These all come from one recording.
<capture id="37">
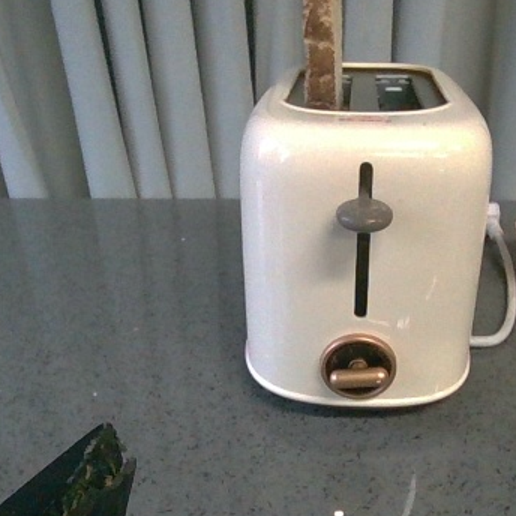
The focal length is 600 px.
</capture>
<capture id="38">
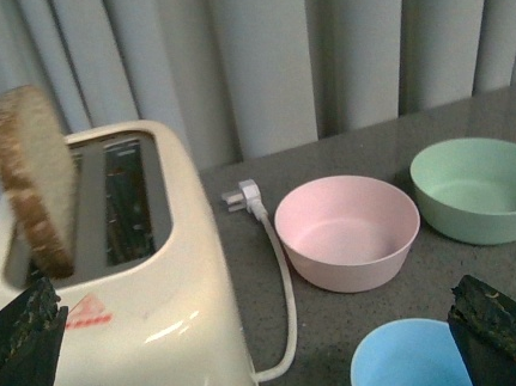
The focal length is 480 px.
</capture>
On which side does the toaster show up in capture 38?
left
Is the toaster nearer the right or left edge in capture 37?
right
